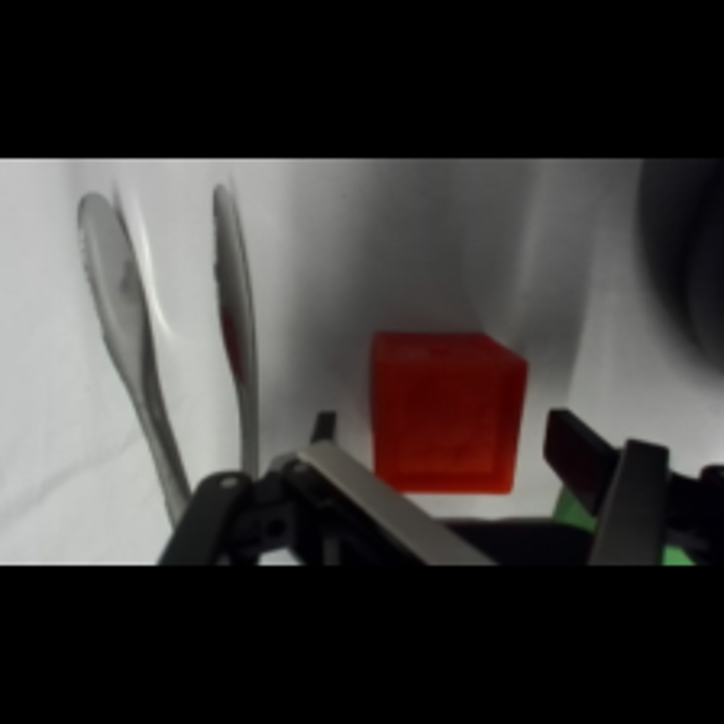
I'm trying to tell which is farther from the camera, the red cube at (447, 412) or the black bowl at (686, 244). black bowl
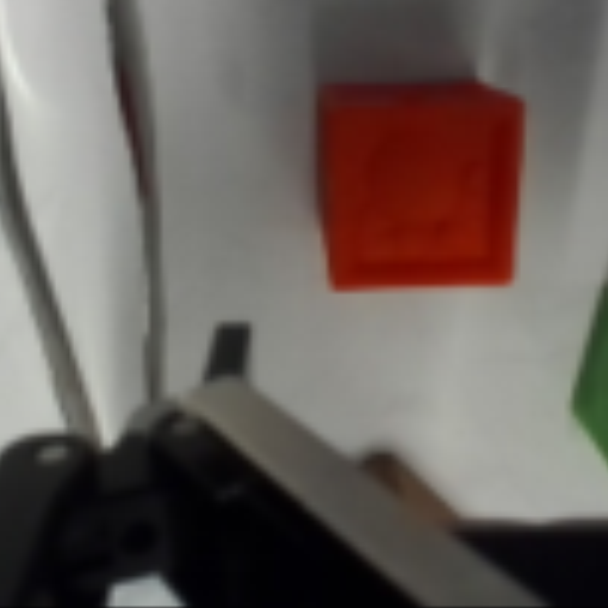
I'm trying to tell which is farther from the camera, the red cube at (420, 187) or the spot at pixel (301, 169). spot at pixel (301, 169)
